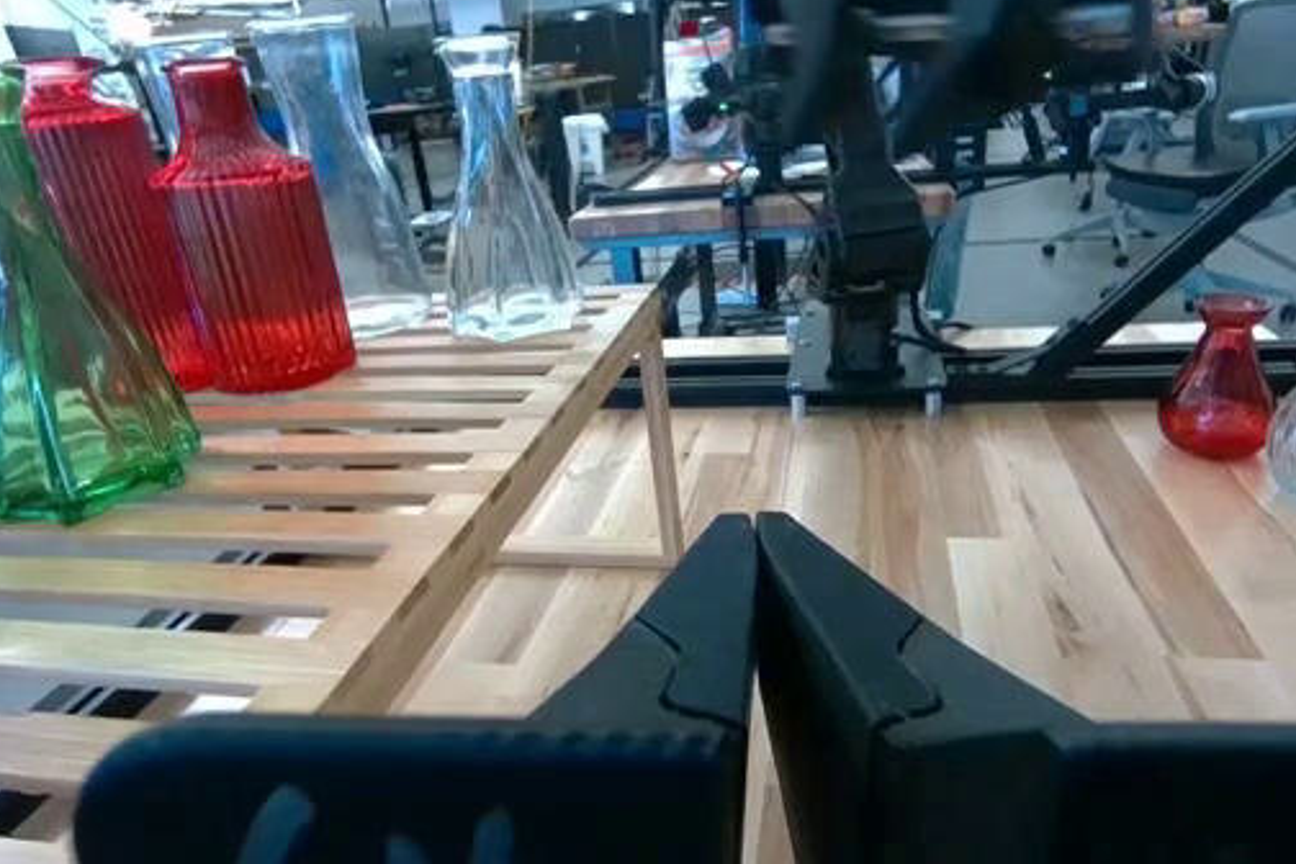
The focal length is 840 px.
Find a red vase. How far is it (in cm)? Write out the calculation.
Position in the image: (1220, 399)
Opposite edges: (1217, 294), (1217, 459)
Span in the image = 459 - 294 = 165 px
Physical span: about 10.8 cm
Depth = focal length * physical span / span in the image = 840 * 10.8 / 165 = 55.0 cm
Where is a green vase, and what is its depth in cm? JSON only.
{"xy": [70, 423], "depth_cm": 24.7}
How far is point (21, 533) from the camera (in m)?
0.240
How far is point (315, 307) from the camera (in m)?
0.343
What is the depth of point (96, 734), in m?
0.159
